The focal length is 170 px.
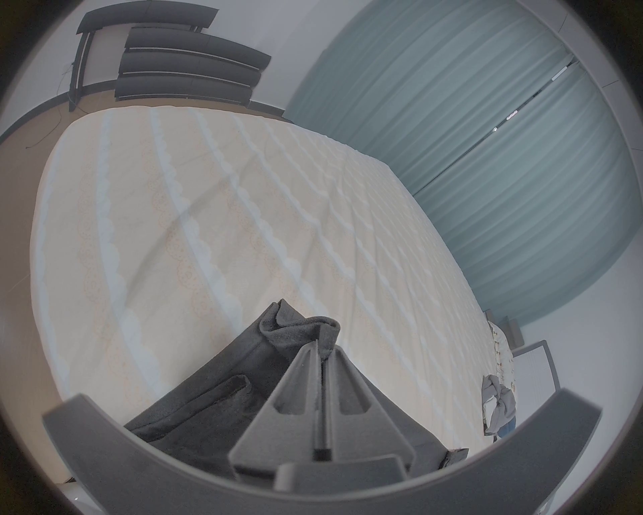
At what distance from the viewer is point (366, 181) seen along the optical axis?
53.7cm

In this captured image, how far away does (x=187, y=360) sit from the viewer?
9.2 centimetres

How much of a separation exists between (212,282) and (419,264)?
1.572 ft

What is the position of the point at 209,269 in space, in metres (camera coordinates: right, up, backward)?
(-0.096, -0.010, -0.134)

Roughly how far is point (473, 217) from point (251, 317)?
1.625 metres

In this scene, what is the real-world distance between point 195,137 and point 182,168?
79 mm

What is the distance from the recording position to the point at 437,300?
0.413 meters

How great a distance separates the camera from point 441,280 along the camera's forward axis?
1.732ft

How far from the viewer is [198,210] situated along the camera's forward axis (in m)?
0.153

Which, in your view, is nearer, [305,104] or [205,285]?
[205,285]

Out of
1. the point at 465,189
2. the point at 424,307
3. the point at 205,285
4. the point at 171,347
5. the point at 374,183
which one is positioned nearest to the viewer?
the point at 171,347

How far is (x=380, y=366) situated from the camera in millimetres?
195

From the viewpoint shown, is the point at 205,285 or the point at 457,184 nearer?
the point at 205,285

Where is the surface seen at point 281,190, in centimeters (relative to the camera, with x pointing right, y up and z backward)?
(-5.9, 10.2, -25.1)

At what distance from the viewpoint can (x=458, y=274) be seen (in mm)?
828

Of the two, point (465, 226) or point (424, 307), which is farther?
point (465, 226)

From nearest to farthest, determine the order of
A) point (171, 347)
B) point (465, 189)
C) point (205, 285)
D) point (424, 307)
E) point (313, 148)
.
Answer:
point (171, 347), point (205, 285), point (424, 307), point (313, 148), point (465, 189)

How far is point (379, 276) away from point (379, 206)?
26.7 cm

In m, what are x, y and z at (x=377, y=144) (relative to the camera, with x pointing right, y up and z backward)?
(0.493, 0.994, -1.315)

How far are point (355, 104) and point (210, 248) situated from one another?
1.851 metres

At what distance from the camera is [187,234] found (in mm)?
135

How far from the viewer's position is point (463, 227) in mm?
1156

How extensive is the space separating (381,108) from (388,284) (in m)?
1.642
